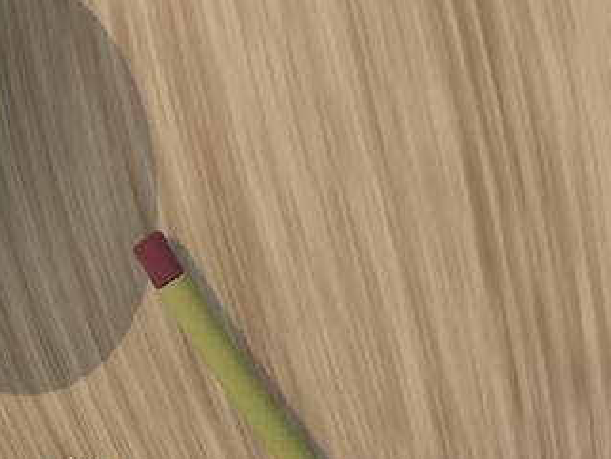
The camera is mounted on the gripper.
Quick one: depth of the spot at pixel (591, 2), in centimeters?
13.6
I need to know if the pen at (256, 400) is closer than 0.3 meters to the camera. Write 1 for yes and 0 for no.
1
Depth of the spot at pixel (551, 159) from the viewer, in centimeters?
14.7
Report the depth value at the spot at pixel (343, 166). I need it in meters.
0.158
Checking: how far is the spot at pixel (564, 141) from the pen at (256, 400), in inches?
4.6
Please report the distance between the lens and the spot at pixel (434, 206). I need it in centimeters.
15.6
